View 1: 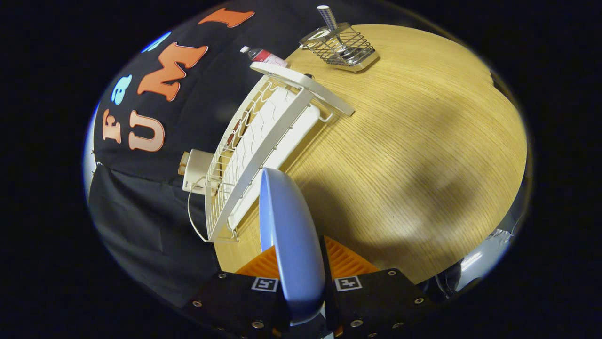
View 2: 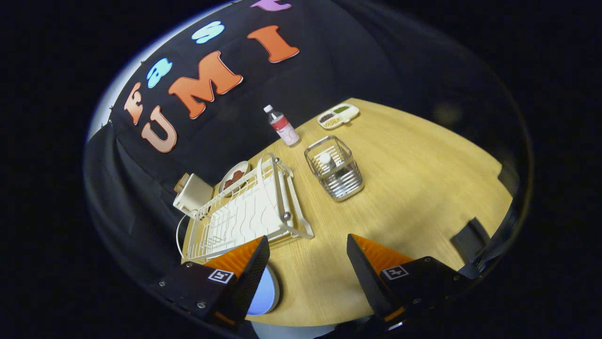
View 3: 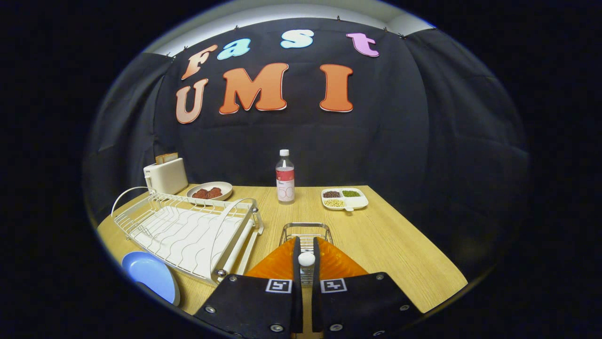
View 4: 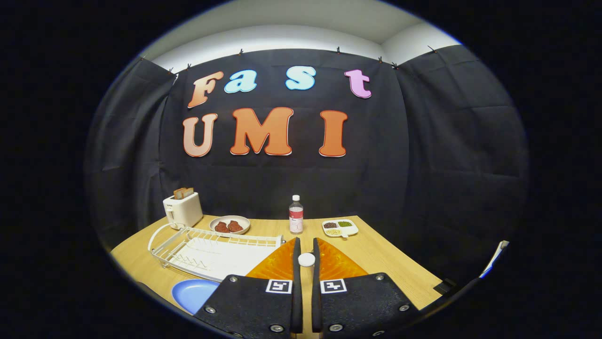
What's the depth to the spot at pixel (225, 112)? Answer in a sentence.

The photo places the spot at pixel (225, 112) at a depth of 729mm.

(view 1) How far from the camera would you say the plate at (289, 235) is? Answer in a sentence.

In camera coordinates, the plate at (289, 235) has a depth of 84mm.

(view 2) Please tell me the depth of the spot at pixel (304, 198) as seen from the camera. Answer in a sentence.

Along the camera's viewing axis, the spot at pixel (304, 198) is 332mm out.

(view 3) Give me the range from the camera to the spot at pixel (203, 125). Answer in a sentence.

The distance from the camera to the spot at pixel (203, 125) is 629mm.

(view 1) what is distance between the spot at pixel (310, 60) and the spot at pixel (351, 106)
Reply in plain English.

Straight-line distance, the spot at pixel (310, 60) to the spot at pixel (351, 106): 313mm.

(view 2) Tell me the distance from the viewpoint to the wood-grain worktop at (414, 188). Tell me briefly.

The depth of the wood-grain worktop at (414, 188) is 212mm.

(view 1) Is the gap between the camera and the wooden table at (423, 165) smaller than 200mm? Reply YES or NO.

YES

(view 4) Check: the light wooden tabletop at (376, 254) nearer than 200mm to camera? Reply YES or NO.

NO

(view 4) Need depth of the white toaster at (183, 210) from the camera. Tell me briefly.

The white toaster at (183, 210) is at a depth of 475mm.

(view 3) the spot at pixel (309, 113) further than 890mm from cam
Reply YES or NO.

NO

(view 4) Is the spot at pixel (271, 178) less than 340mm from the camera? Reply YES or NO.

NO

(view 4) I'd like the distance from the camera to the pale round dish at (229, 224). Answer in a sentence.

Along the camera's viewing axis, the pale round dish at (229, 224) is 605mm out.

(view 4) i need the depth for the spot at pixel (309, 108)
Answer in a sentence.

In camera coordinates, the spot at pixel (309, 108) has a depth of 764mm.

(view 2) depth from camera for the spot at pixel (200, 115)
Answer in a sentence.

From the lens, the spot at pixel (200, 115) is about 568mm away.

